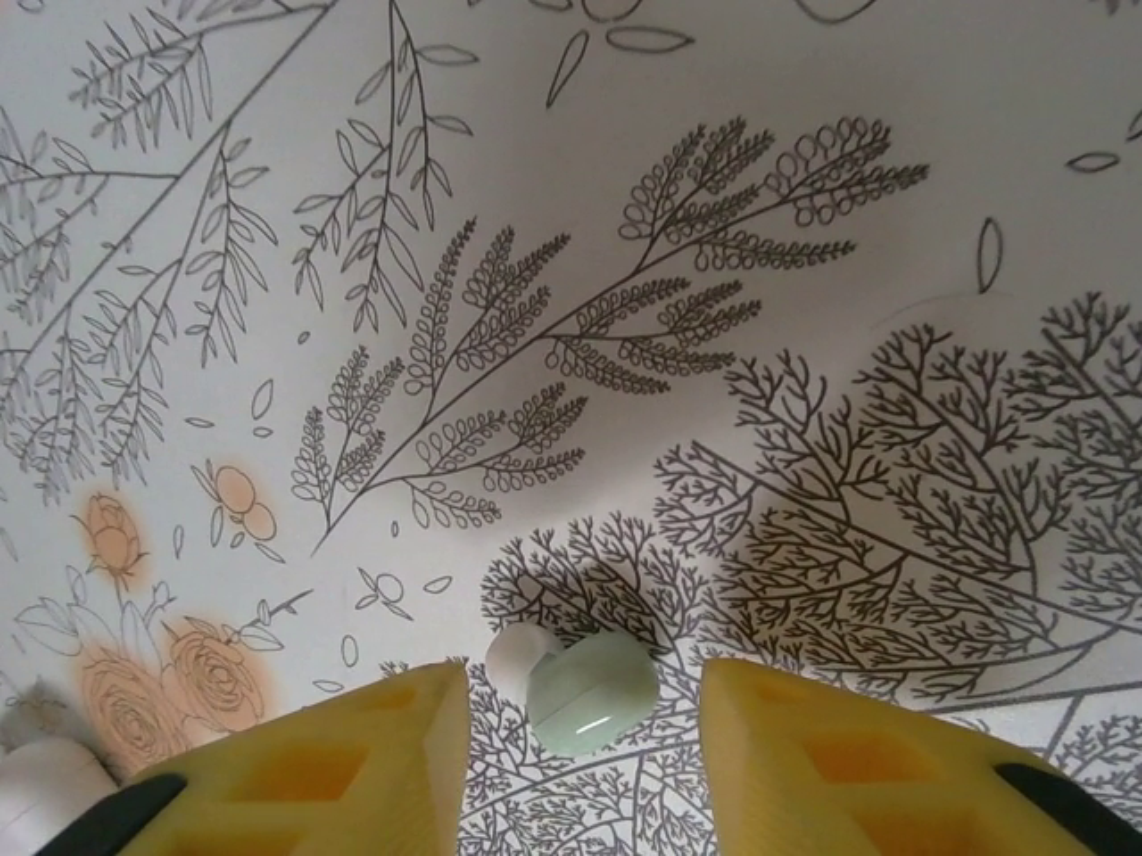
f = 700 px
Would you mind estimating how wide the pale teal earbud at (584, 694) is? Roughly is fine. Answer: Approx. 2 cm
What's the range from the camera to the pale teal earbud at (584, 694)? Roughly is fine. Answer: Approx. 10 cm
